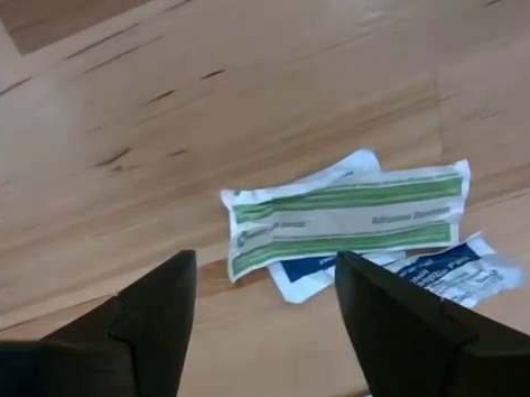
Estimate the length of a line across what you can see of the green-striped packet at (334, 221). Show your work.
True size ≈ 8.7 cm
Endpoints: (232, 236), (464, 202)
Apparent size = √((464 − 232)² + (236 − 202)²) = 234 px
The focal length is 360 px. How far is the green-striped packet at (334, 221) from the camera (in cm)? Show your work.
Distance from the camera = focal length × true size / apparent size = 360 × 8.7 / 234 = 13.4 cm
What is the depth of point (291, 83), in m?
0.111
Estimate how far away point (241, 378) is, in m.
0.179
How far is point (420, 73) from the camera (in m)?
0.111
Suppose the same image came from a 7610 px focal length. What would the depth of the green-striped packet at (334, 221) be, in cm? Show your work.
Distance from the camera = focal length × true size / apparent size = 7610 × 8.7 / 234 = 282.9 cm
